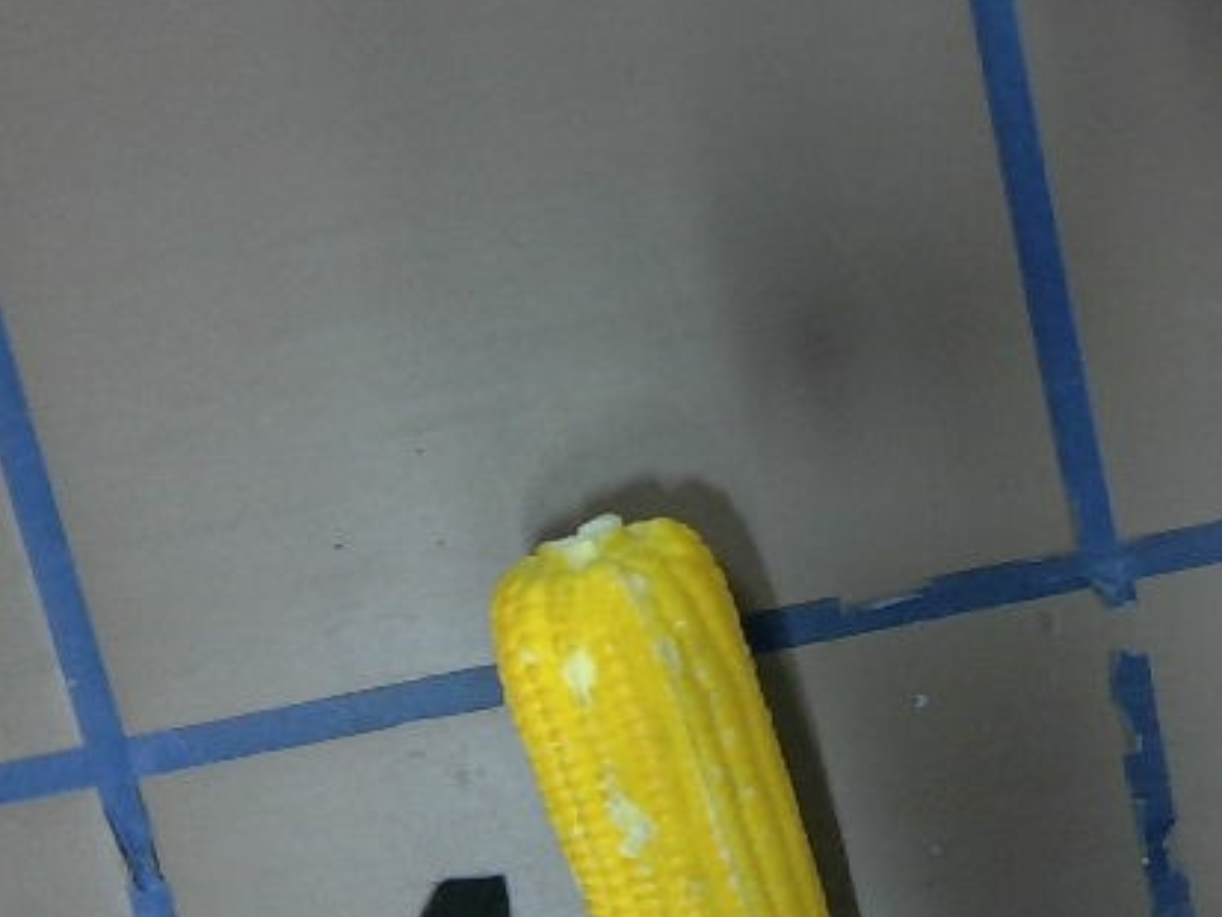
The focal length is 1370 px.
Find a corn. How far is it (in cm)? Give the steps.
Pixel: (631, 687)
Endpoints: (576, 869), (795, 796)
Size in the image = √((795 - 576)² + (869 - 796)²) = 231 px
True size ≈ 4.8 cm
Distance from the camera = focal length × true size / size in the image = 1370 × 4.8 / 231 = 28.5 cm
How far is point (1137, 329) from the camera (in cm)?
31.4
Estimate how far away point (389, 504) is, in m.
0.316
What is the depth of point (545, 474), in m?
0.316
